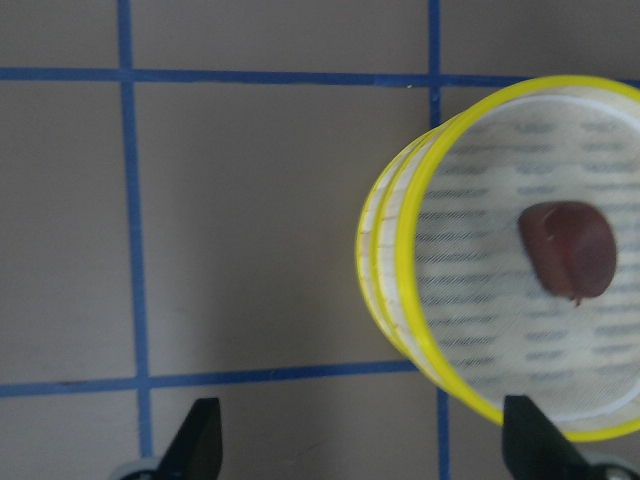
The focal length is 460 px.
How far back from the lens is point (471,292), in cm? About 31.1 centimeters from the camera.
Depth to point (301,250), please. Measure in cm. 36.8 centimeters.
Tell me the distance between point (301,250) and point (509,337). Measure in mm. I get 164 millimeters.
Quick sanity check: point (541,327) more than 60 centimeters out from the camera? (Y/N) N
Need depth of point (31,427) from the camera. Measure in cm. About 33.8 centimeters from the camera.
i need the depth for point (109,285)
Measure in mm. 347 millimeters from the camera.
